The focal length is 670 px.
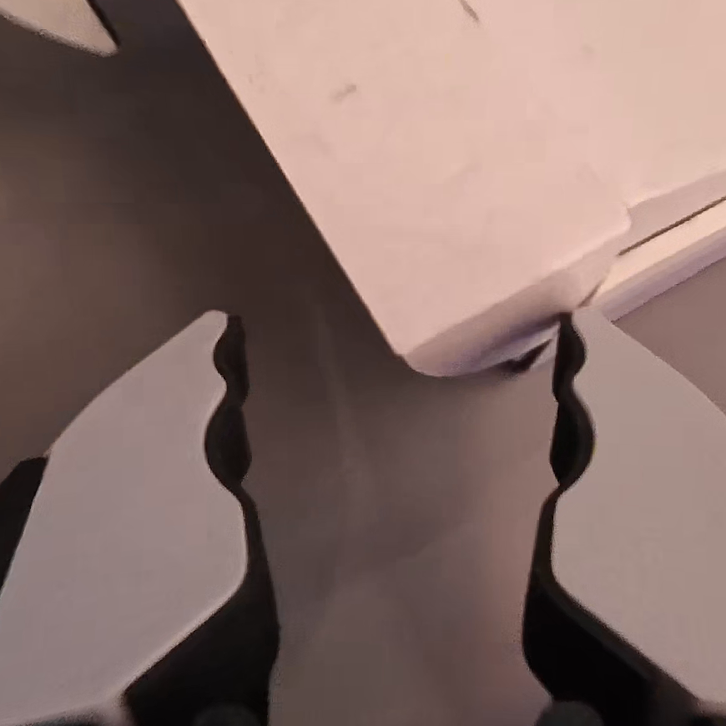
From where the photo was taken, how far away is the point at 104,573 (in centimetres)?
7.7

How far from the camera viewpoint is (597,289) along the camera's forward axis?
14.4 centimetres

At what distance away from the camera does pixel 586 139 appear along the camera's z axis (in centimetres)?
13.0

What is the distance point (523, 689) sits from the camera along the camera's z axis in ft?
0.566

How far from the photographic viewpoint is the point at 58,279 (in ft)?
0.684

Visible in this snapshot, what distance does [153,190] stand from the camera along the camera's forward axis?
21.8cm

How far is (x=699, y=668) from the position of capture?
0.206 feet

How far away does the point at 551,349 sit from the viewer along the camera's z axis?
0.198 m

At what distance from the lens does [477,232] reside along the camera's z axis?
4.83 inches
